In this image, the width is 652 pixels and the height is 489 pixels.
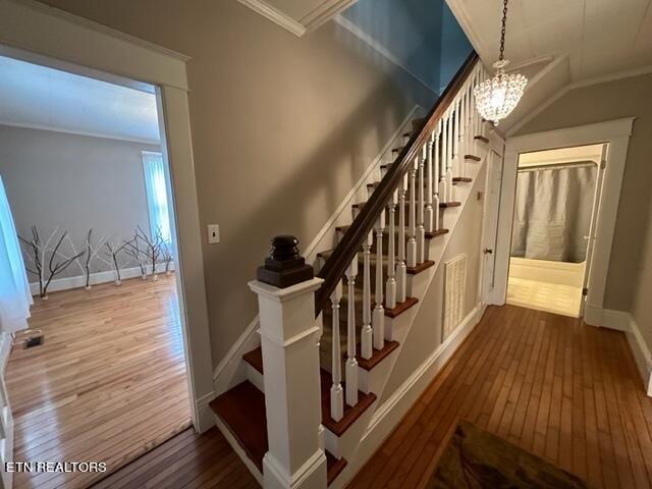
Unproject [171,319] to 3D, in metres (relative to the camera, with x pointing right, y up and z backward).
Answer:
(-1.86, -0.90, -3.10)

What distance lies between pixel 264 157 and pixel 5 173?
15.1 ft

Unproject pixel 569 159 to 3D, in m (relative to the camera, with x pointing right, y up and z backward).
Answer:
(3.90, 1.36, -4.11)

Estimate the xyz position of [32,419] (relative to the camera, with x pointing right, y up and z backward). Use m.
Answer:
(-1.89, -1.12, -1.65)

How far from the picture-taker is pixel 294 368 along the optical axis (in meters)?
0.91

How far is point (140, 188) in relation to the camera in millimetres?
4848

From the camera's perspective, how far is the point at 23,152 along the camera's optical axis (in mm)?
3799

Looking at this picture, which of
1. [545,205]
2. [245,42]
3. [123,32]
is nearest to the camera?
[123,32]

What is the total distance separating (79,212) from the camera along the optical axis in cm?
426

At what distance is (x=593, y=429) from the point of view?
154 cm

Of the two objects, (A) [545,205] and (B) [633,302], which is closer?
(B) [633,302]

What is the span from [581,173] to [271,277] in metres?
5.44

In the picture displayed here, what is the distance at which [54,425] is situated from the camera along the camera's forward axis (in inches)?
63.4

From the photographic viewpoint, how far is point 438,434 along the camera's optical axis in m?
1.51

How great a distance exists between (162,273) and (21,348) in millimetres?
2787

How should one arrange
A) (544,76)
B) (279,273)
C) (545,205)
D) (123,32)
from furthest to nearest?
(545,205)
(544,76)
(123,32)
(279,273)

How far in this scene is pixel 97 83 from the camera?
250 centimetres

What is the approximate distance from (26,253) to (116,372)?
3.44 metres

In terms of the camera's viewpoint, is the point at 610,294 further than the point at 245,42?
Yes

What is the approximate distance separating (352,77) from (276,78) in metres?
0.91

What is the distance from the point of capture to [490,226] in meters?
3.03

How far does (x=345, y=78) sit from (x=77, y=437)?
3.17m
